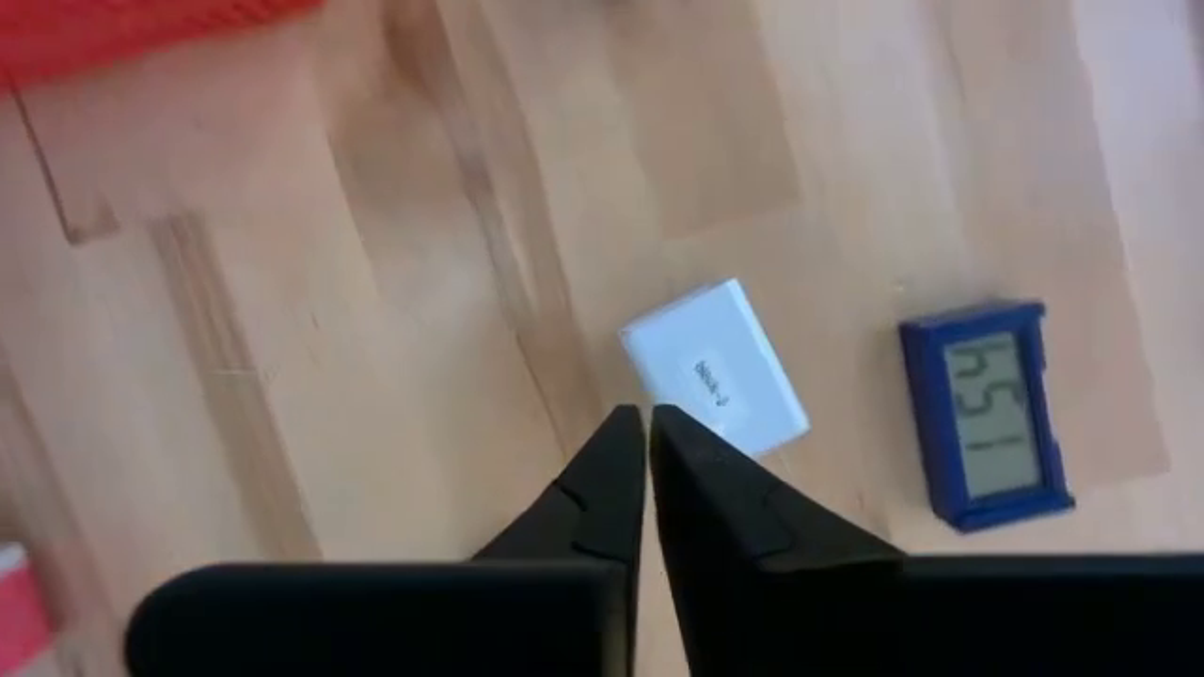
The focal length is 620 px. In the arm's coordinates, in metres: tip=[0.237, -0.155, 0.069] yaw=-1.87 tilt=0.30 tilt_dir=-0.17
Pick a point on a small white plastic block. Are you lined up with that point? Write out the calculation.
Small white plastic block: pixel (717, 367)
Where the gripper would land: (645, 386)
Offset right in the image ~ 0.020 m
Offset up in the image ~ 0.005 m
Image right, in the arm's axes = (cos(yaw), sin(yaw)) = (cos(-1.87), sin(-1.87)) = (-0.295, -0.956)
Image up, in the arm's axes = (-sin(yaw), cos(yaw)) = (0.956, -0.295)
Move = offset right * image right + offset up * image up = 0.020 * (-0.295, -0.956) + 0.005 * (0.956, -0.295) = (-0.001, -0.021) m
Target = tip + move = (0.237, -0.155) + (-0.001, -0.021) = (0.236, -0.176) m
Length of the move = sqrt((-0.001)**2 + (-0.021)**2) = 0.021 m
Lined up (within 0.02 m)? 0.021 >= 0.02, so no
